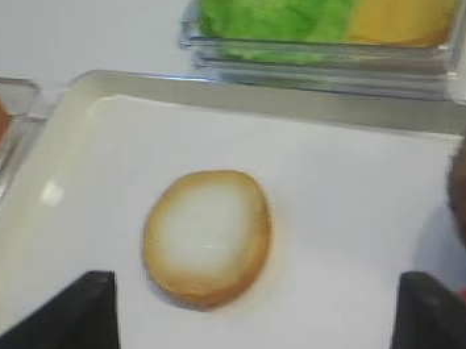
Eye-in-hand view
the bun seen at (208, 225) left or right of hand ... left
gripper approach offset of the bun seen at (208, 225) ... 28 cm
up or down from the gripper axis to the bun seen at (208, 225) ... down
